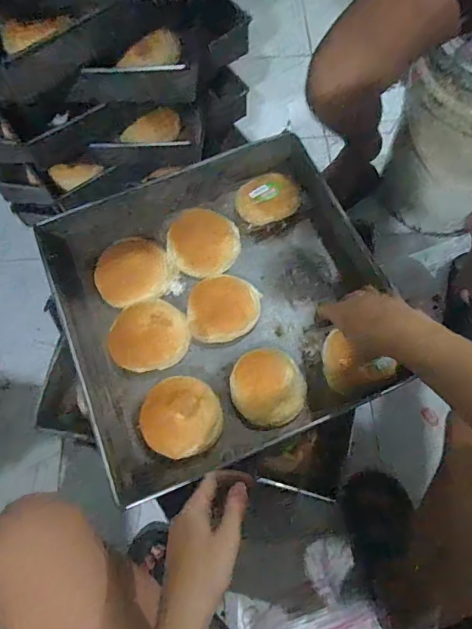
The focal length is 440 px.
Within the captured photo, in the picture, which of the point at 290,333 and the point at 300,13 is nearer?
the point at 290,333

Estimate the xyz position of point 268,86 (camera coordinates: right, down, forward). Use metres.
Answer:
(0.082, -0.570, 1.105)

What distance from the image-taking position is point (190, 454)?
0.52 m

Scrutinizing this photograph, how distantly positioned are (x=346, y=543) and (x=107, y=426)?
0.46 metres

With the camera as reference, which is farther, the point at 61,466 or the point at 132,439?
the point at 61,466

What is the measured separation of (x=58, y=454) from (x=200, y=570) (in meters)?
0.57

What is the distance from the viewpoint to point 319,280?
2.091 ft

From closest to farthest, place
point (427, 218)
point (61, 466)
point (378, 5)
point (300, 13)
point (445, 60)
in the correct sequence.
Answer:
point (378, 5)
point (445, 60)
point (61, 466)
point (427, 218)
point (300, 13)

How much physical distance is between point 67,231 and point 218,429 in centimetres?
35.0

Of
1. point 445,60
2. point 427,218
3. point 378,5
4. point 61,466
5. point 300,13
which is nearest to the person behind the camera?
point 378,5

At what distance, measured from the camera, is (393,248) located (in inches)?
39.31

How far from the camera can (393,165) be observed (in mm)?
954

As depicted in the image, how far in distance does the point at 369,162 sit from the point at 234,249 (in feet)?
1.64

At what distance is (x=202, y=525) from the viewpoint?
384 millimetres

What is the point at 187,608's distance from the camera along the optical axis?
1.091ft

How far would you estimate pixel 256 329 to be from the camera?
24.28 inches

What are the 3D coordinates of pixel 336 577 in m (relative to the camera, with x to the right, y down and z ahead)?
(0.165, 0.433, 0.726)

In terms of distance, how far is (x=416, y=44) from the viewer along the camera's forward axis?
56.3cm

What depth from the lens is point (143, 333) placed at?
574mm

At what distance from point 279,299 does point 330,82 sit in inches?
11.80

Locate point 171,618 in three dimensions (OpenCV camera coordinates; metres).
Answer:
(-0.048, 0.225, 0.328)

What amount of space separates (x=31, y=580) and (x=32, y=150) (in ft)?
1.97

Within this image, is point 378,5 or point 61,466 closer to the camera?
point 378,5
